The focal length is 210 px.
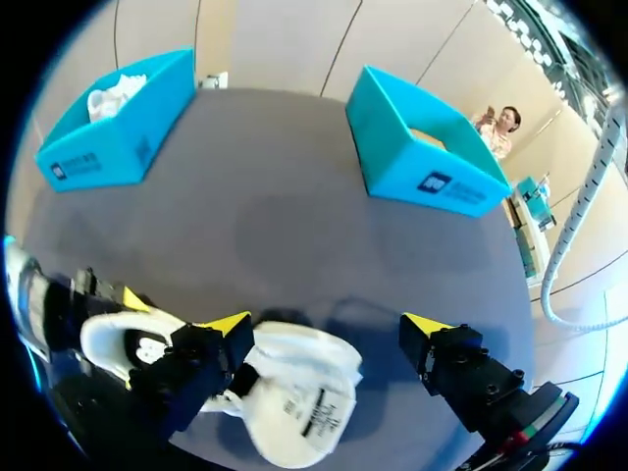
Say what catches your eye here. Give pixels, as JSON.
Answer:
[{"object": "shoe", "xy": [295, 393]}]

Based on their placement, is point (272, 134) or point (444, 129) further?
point (444, 129)

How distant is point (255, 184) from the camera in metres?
0.297

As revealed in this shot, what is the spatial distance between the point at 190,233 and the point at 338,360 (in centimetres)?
24.3

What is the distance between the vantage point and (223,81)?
1070mm

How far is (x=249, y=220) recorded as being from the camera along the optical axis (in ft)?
0.895

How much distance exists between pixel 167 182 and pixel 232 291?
0.700ft

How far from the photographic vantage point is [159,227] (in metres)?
0.223

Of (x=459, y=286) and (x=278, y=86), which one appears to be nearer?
(x=459, y=286)

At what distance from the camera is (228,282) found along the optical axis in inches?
9.15

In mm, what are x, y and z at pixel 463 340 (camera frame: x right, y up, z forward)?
(55, -40, 63)

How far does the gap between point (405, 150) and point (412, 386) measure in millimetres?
352

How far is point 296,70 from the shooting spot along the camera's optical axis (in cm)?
118.0

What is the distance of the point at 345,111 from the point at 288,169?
277 mm

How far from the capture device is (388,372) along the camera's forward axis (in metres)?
0.244

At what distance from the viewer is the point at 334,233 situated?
306 mm

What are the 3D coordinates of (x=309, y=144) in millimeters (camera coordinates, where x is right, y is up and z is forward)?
(-35, 186, 365)

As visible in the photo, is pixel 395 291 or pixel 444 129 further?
pixel 444 129
